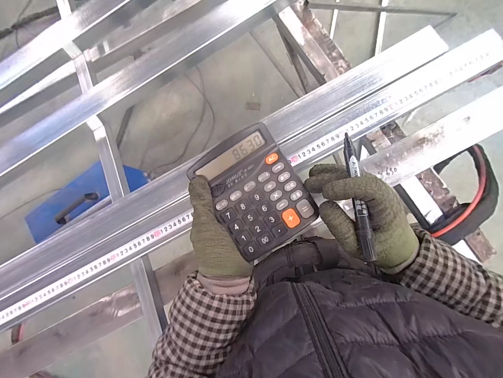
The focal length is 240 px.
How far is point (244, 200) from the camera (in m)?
0.289
